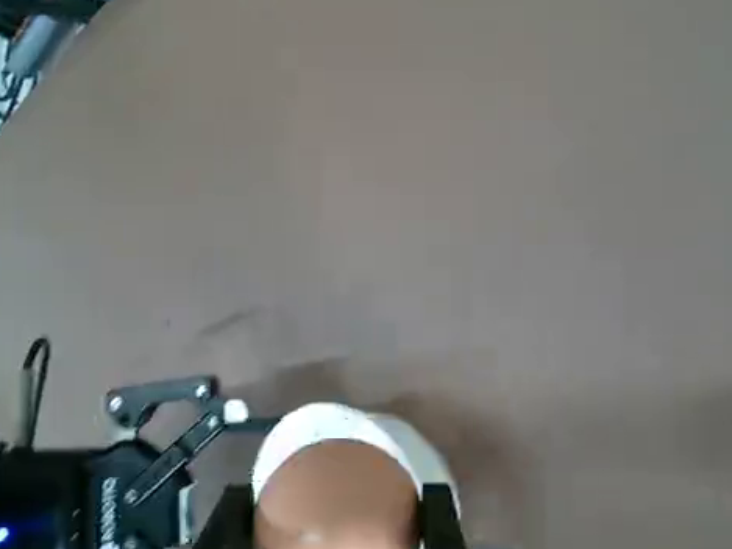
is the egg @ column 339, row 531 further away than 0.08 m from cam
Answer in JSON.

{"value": true}

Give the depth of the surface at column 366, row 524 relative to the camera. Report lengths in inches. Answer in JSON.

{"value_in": 5.5}

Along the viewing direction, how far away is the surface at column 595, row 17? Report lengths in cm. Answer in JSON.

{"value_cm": 27.4}

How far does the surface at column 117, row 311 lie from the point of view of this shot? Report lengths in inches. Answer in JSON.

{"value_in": 20.6}

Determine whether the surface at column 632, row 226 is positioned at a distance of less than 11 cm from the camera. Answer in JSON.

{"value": false}

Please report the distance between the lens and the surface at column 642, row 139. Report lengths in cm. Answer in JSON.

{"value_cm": 25.9}

